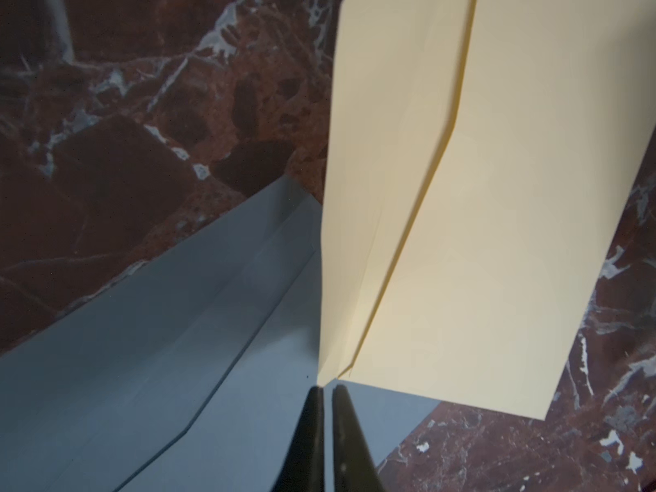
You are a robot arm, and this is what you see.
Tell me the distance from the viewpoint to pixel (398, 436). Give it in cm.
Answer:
13.6 cm
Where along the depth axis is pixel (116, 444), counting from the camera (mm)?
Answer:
122 mm
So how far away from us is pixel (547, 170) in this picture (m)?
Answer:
0.119 m
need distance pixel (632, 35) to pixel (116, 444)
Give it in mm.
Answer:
273 mm
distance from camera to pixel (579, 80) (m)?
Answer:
0.113 m
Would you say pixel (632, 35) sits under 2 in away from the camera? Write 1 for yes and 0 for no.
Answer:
0
